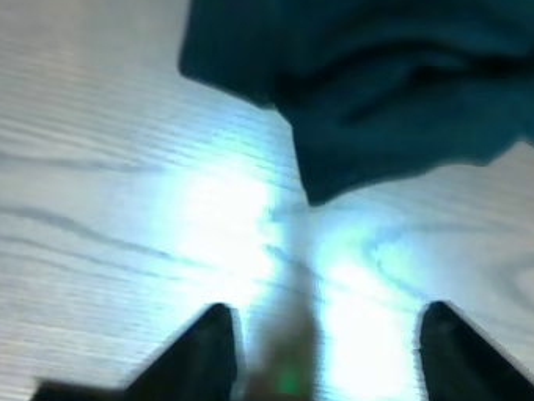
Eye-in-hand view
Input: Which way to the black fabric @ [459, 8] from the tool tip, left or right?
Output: Right, that's it.
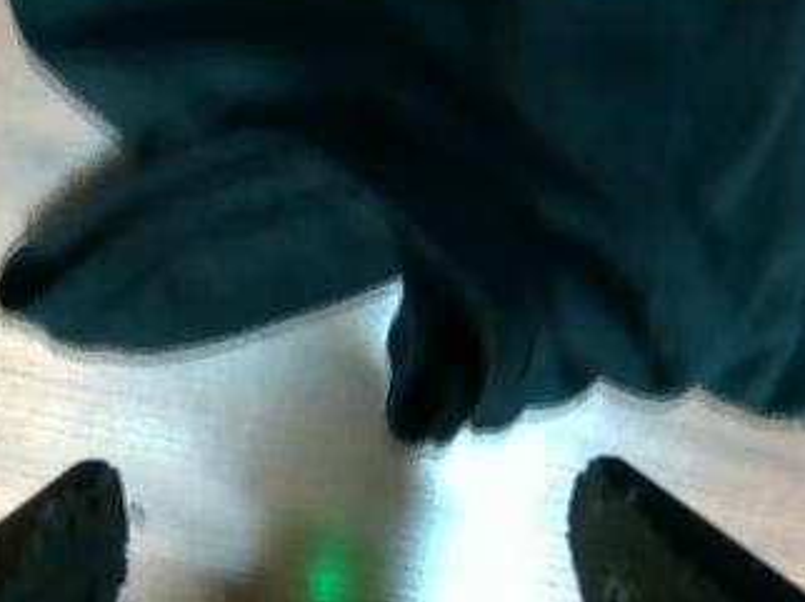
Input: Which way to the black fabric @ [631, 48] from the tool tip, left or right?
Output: Right, that's it.
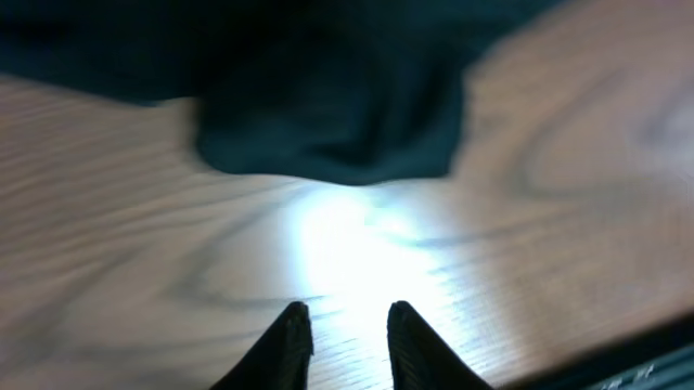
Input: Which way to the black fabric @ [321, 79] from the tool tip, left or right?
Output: Left, that's it.
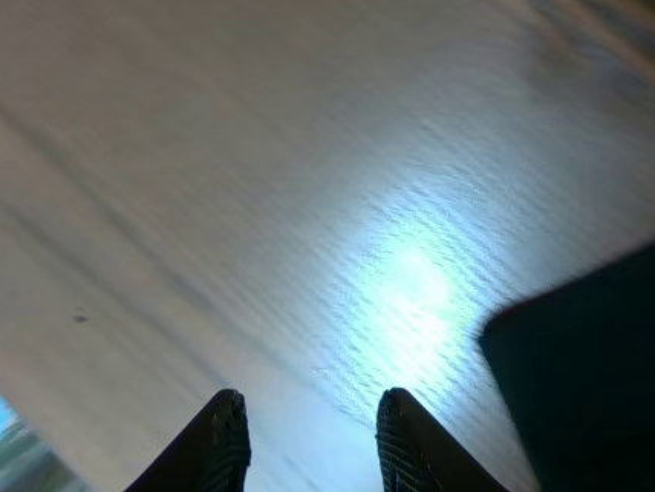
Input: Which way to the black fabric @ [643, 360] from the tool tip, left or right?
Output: Right, that's it.
